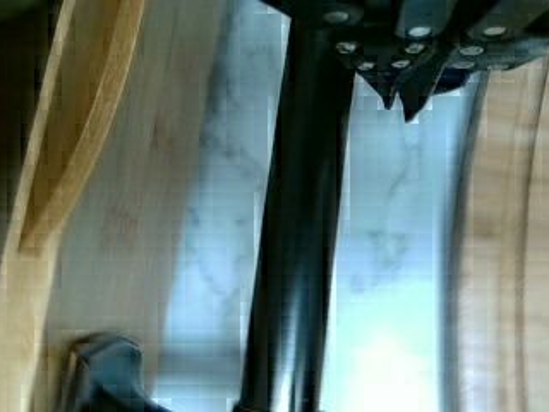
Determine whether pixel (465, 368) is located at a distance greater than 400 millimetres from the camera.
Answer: No
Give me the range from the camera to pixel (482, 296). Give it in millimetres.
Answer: The camera is 205 millimetres from pixel (482, 296).
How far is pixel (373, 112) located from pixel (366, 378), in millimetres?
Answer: Looks like 107 millimetres.
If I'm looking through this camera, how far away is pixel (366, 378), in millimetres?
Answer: 204 millimetres from the camera.
